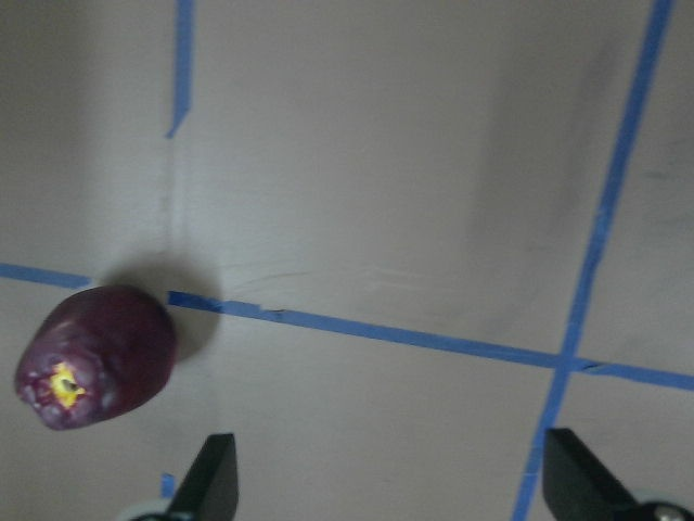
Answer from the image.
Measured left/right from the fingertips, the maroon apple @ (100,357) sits fourteen centimetres to the left.
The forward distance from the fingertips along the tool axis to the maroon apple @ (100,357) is ten centimetres.
